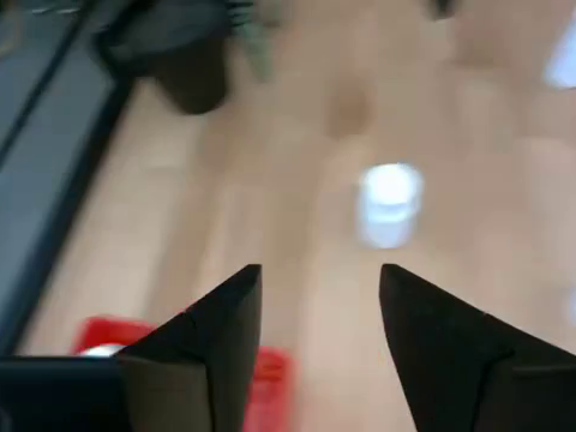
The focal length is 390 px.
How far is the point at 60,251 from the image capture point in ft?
1.191

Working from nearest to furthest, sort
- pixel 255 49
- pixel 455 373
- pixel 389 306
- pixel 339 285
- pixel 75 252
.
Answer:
pixel 455 373 → pixel 389 306 → pixel 339 285 → pixel 75 252 → pixel 255 49

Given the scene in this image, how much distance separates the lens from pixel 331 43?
47.2 cm

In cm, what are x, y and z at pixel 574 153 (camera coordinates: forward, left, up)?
(34.8, -25.7, 5.7)

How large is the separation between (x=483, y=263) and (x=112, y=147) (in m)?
0.387

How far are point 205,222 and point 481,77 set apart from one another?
12.76 inches

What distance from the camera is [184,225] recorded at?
0.363 meters

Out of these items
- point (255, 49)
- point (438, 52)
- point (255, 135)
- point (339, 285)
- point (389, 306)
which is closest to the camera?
point (389, 306)

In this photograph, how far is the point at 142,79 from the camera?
48.4 cm

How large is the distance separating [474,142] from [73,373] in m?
0.397

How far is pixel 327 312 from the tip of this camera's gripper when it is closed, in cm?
20.1

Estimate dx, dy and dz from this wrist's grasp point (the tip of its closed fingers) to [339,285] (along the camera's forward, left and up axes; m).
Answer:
(0.203, -0.031, -0.035)

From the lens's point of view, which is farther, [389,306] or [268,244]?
[268,244]

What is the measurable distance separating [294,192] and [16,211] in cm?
154.4

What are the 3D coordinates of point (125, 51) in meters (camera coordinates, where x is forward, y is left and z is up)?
(0.366, 0.154, 0.156)

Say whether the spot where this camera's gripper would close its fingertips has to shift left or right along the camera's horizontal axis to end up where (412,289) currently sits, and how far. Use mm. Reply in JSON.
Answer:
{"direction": "right", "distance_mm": 20}

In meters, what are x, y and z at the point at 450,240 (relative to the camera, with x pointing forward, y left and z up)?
(0.320, -0.134, -0.020)

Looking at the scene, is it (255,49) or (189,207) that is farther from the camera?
(255,49)

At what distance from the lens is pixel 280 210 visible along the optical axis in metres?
0.357

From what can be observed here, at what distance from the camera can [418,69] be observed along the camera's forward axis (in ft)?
1.412

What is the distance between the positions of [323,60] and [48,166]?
1.531 metres

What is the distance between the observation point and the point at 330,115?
410 mm

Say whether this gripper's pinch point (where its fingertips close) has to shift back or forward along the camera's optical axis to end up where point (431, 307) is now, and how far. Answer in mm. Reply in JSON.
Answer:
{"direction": "back", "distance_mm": 27}

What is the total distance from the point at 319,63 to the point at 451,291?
299 mm

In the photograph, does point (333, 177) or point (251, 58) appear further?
point (251, 58)

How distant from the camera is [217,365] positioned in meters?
0.064

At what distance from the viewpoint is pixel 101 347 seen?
257 mm
